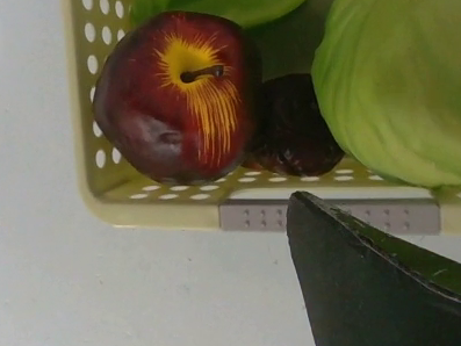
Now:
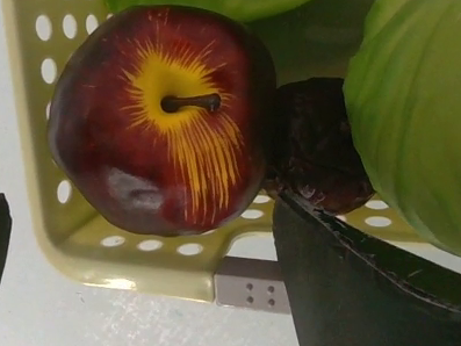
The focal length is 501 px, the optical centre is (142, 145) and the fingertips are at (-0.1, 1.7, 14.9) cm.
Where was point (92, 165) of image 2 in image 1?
[131, 115]
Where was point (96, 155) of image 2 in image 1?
[135, 107]
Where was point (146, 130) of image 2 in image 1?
[171, 90]
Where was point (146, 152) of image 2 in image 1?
[171, 105]
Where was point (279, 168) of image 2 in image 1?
[267, 136]
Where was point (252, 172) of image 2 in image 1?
[246, 124]
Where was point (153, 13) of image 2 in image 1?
[175, 14]
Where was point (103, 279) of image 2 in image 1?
[132, 220]
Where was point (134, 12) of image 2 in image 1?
[160, 15]
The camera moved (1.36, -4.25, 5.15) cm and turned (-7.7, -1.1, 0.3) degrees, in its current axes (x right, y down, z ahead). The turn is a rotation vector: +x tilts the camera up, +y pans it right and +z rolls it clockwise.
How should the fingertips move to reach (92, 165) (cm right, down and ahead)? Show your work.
Match in image 1: (131, 115)
Lens distortion: small
With the camera's turn undone = (131, 115) rotated by (7.7, 1.1, -0.3) degrees = (140, 47)
Shift in y = 47 - 165 = -118 px
Pixels from centre = 47 - 145 = -98 px
Depth = (focal length * move down - pixels from centre * move ahead) / shift = (501 * (-4.25) - (-98) * 5.15) / (-118) = (-2129.25 - (-504.7)) / (-118) = -1624.55 / (-118) = 13.8 cm
Right of the camera = (x - centre x) * depth / focal length = (92 - 142) * 13.8 / 501 = -1.4 cm
Down from the camera = (y - centre y) * depth / focal length = (165 - 145) * 13.8 / 501 = 0.6 cm
From the fingertips = (right, down, depth) - fingertips = (-1.4, 0.6, 13.8) - (-0.1, 1.7, 14.9) = (-1.3, -1.1, -1.1) cm
Would closing now pinch that exact spot? maybe
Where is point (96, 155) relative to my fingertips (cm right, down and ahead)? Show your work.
Match in image 1: (135, 107)
Lens distortion: small
With the camera's turn undone = (135, 107) rotated by (7.7, 1.1, -0.3) degrees = (144, 38)
Shift in y = 38 - 155 = -117 px
Pixels from centre = 38 - 145 = -107 px
Depth = (focal length * move down - pixels from centre * move ahead) / shift = (501 * (-4.25) - (-107) * 5.15) / (-117) = (-2129.25 - (-551.05)) / (-117) = -1578.2 / (-117) = 13.5 cm
Right of the camera = (x - centre x) * depth / focal length = (96 - 142) * 13.5 / 501 = -1.2 cm
Down from the camera = (y - centre y) * depth / focal length = (155 - 145) * 13.5 / 501 = 0.3 cm
From the fingertips = (right, down, depth) - fingertips = (-1.2, 0.3, 13.5) - (-0.1, 1.7, 14.9) = (-1.1, -1.4, -1.4) cm
Would closing now pinch that exact spot? no
